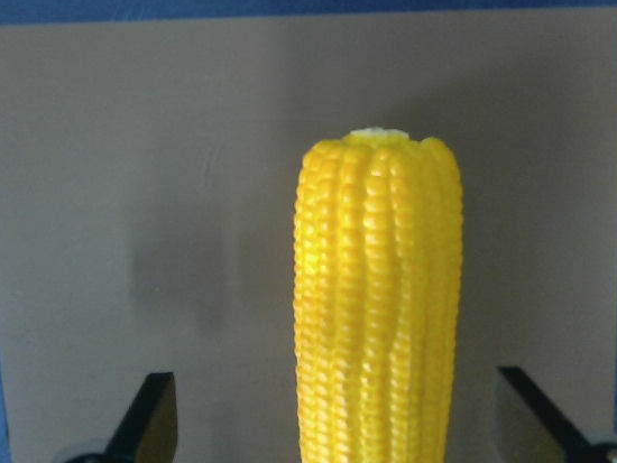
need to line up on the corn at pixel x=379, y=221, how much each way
right 1.2 centimetres, then up 5.2 centimetres
